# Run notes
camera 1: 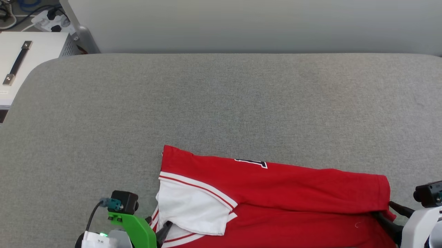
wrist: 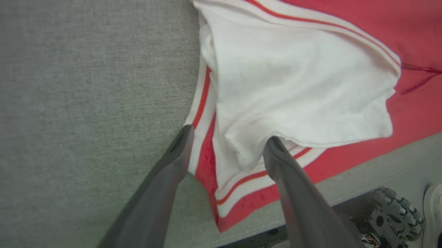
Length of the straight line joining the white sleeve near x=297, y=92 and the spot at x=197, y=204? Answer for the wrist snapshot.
0.097 m
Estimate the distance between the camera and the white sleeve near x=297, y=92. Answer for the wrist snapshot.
0.104 m
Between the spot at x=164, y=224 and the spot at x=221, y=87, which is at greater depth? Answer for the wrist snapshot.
The spot at x=221, y=87
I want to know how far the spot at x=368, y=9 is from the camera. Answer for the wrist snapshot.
0.131 m
